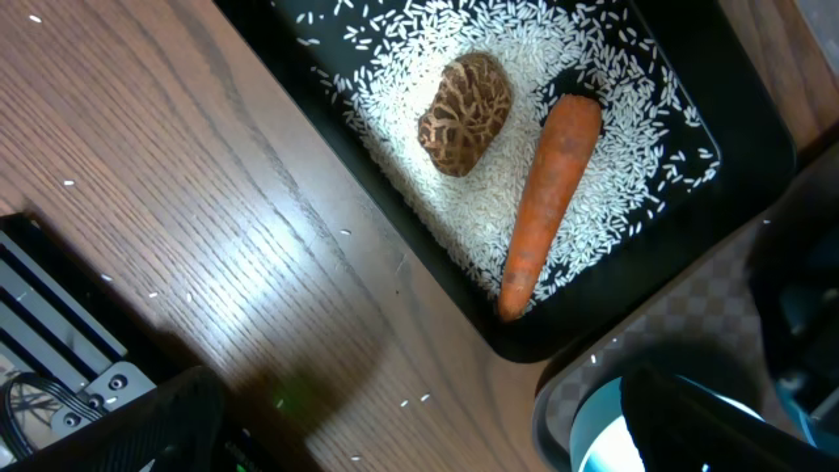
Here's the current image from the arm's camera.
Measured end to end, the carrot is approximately 5 in.
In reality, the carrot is 1 in wide.
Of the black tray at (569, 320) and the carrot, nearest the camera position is the carrot.
